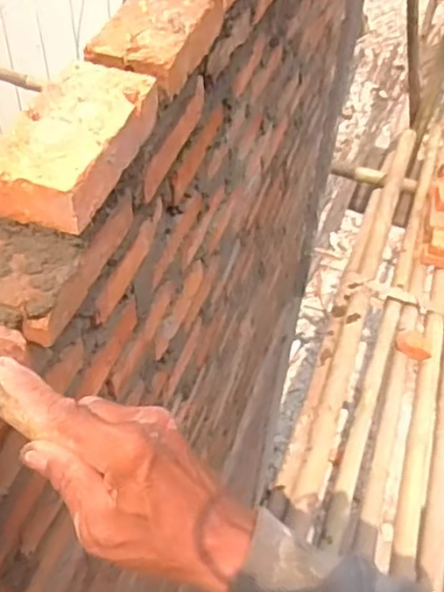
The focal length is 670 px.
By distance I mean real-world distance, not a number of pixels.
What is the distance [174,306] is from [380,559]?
3.236 ft

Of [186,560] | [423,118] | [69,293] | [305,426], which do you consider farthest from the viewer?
[423,118]

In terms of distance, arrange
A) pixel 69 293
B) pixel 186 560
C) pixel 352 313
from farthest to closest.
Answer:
pixel 352 313, pixel 69 293, pixel 186 560

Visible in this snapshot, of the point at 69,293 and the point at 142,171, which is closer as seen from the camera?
the point at 69,293

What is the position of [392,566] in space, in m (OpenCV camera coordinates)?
(0.371, 0.587, 1.440)

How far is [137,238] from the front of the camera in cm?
58.8

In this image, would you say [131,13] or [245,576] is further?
[131,13]

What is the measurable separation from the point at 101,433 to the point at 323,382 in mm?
1438

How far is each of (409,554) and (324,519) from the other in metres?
0.198

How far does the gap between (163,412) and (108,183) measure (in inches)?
7.73

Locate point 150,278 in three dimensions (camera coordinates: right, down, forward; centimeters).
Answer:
(-7.0, -1.6, 65.5)

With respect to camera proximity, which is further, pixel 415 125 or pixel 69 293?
pixel 415 125

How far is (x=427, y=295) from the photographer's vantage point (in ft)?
6.213

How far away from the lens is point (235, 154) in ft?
2.797

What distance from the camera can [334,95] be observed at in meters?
1.551

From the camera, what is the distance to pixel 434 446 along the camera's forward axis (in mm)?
1632

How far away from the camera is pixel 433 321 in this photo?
182.5 centimetres

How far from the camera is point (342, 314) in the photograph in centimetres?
188.0

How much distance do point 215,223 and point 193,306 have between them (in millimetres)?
108

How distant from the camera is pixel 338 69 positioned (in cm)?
149.1

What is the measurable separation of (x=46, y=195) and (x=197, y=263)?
37.6cm

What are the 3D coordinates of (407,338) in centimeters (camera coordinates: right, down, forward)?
(49.3, 11.4, 179.5)

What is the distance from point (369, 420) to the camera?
1.668 m
